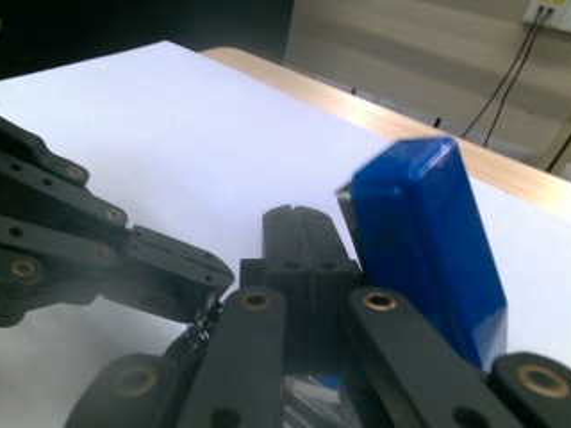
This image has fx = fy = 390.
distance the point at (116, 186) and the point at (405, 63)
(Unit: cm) Approximately 130.8 cm
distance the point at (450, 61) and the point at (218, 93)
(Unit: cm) Approximately 114.1 cm
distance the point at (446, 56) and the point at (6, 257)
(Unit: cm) Approximately 140.9 cm
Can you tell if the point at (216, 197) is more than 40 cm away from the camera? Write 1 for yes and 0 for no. 0
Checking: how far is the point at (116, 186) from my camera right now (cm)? Approximately 24.5 cm
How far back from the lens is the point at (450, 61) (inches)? Approximately 50.0 in
